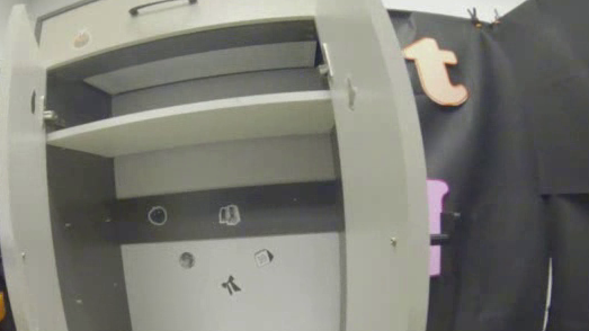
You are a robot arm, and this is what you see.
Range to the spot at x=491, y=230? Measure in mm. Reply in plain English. It's 1015 mm away.
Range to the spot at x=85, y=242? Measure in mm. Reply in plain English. It's 624 mm away.
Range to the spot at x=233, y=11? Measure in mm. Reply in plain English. It's 540 mm away.
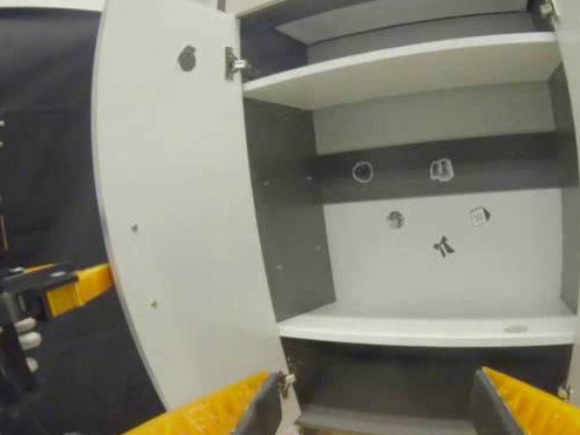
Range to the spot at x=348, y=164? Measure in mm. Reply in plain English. It's 823 mm away.
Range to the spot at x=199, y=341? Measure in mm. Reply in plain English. It's 513 mm away.
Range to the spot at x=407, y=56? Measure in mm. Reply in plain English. It's 446 mm away.
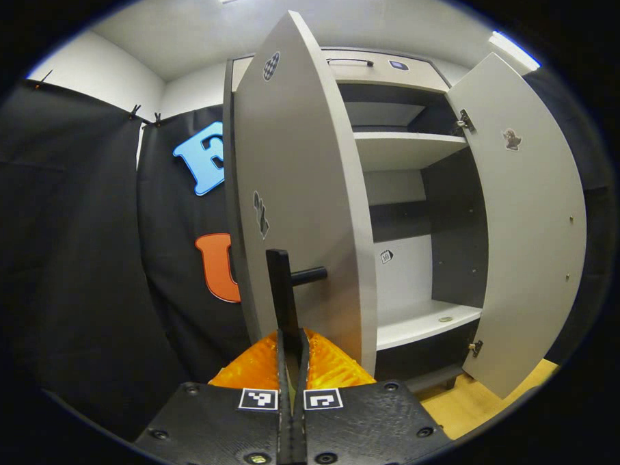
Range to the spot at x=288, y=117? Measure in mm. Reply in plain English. It's 164 mm away.
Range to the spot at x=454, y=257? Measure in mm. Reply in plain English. It's 457 mm away.
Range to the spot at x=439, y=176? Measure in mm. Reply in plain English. It's 476 mm away.
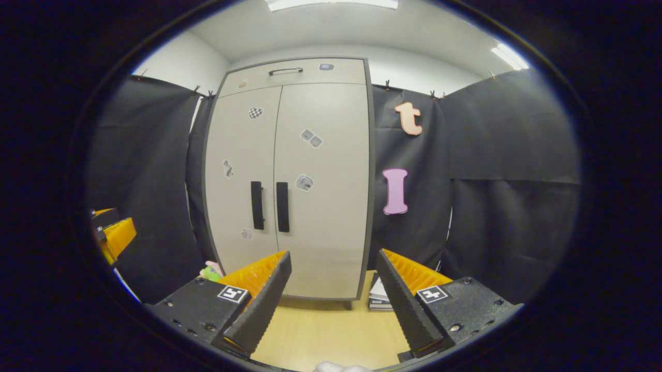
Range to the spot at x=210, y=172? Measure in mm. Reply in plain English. It's 420 mm away.
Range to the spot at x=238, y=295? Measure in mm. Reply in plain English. It's 62 mm away.
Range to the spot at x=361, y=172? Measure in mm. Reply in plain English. It's 425 mm away.
